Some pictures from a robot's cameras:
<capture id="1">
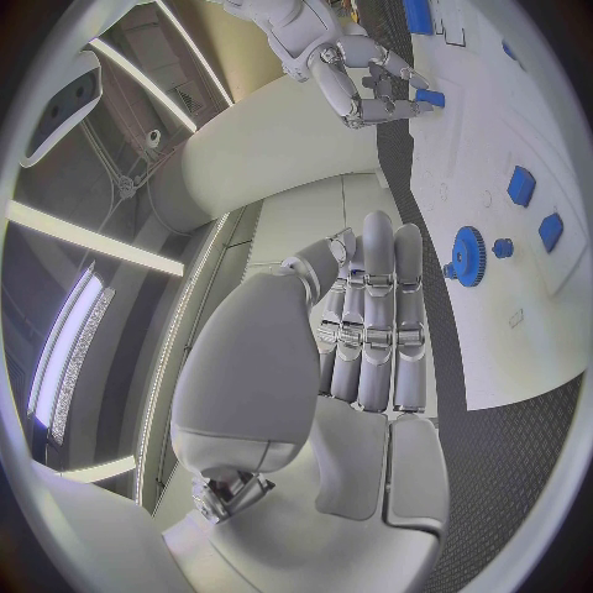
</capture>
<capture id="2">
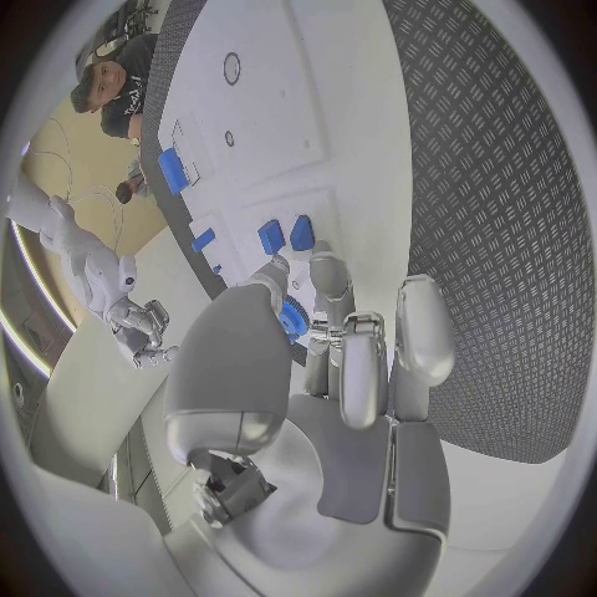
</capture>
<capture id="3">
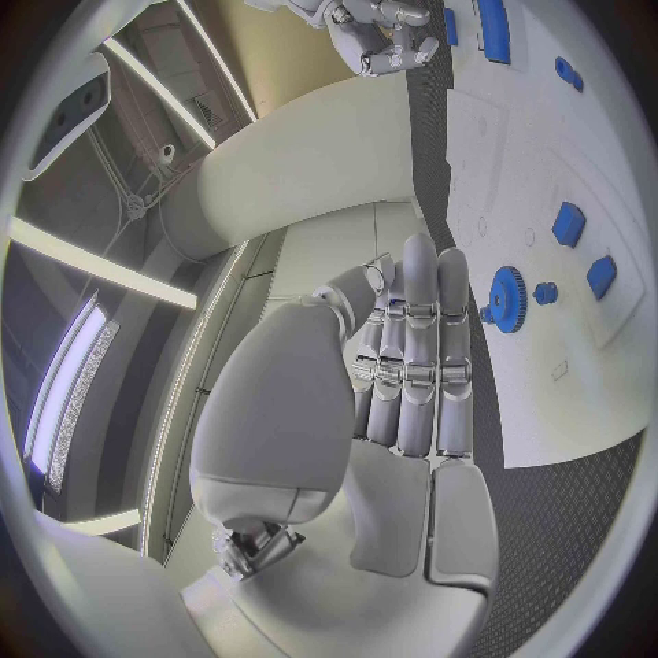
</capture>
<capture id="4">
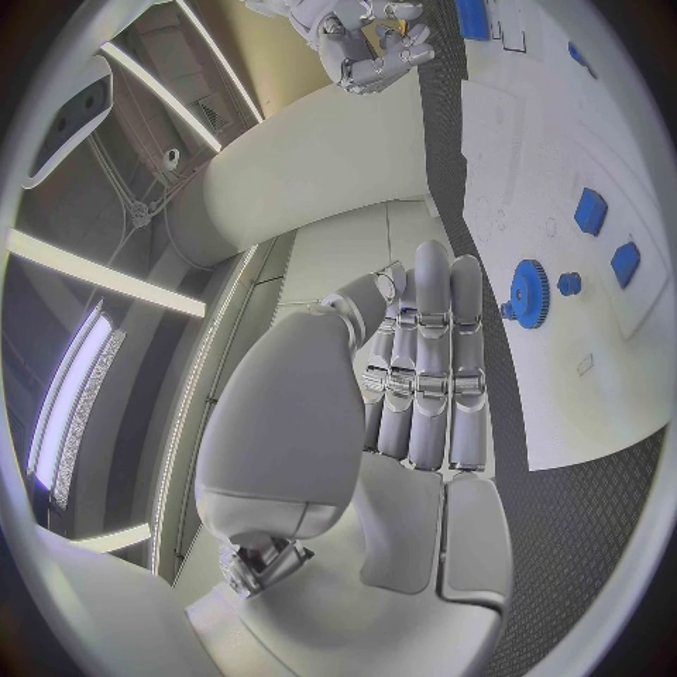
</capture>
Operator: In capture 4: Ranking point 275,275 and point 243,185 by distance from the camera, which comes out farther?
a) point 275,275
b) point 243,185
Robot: a
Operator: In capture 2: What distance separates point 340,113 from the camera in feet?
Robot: 0.2 ft
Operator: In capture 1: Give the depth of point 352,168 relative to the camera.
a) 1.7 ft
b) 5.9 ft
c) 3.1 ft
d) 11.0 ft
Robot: c
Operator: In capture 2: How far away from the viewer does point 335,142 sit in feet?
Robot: 0.3 ft
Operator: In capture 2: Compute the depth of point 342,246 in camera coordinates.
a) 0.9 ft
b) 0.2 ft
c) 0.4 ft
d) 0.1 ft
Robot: c
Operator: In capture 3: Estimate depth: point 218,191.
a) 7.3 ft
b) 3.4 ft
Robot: b
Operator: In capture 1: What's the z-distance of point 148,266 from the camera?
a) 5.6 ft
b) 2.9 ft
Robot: b
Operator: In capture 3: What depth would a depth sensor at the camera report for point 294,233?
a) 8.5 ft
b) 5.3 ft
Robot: b
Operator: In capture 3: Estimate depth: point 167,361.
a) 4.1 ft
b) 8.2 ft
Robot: a
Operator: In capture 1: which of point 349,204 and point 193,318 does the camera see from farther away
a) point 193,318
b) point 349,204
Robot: a
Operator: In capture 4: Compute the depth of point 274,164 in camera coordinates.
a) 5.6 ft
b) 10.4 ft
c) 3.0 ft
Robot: c
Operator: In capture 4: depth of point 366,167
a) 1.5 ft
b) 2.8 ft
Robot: b
